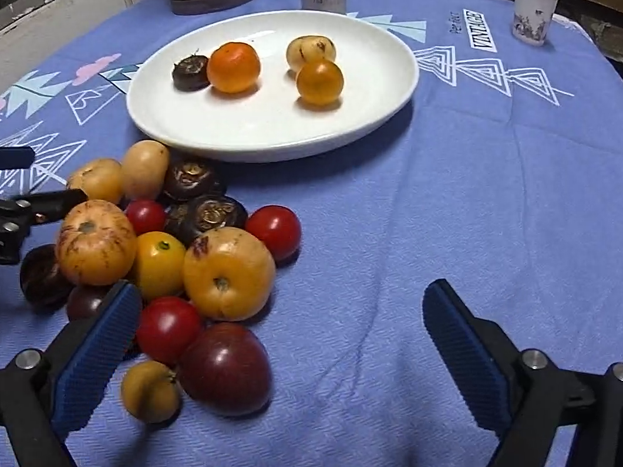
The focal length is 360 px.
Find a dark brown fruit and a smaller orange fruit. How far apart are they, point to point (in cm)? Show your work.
Dark brown fruit: pixel (43, 285), depth ≈ 17.5 cm
Smaller orange fruit: pixel (235, 63), depth ≈ 29.2 cm
Gap in the image plane ≈ 19.2 cm
Depth gap = 29.2 - 17.5 = 11.7 cm
Distance = sqrt(gap in the image plane^2 + depth gap^2) = sqrt(19.2^2 + 11.7^2) = 22.5 cm
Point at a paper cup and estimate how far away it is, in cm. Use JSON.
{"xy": [536, 4], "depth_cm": 35.6}
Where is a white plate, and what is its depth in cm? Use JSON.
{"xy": [265, 126], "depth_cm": 27.8}
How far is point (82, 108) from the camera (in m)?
0.35
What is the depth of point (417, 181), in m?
0.23
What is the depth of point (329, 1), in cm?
44.2
